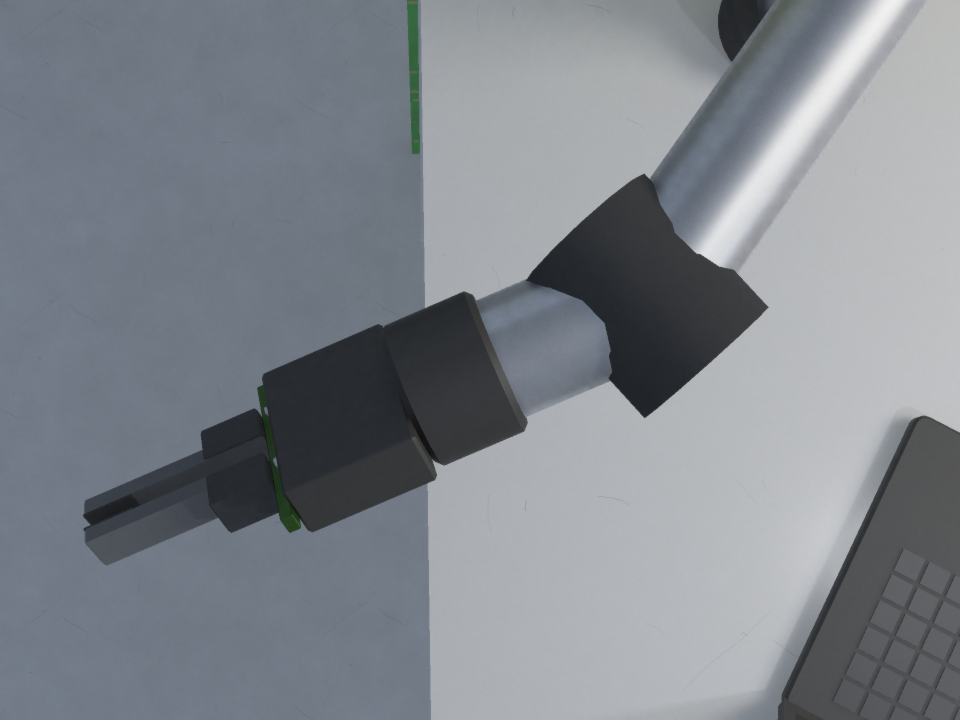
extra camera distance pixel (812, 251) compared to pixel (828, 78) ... 35.0 centimeters
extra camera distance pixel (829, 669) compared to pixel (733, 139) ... 29.9 centimeters
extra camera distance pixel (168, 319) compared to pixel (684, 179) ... 109.4 centimeters
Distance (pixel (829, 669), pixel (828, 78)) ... 44.6 centimeters
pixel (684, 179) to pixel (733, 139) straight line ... 2.7 centimeters
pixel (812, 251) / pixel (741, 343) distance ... 8.3 centimeters
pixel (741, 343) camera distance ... 91.9 centimeters
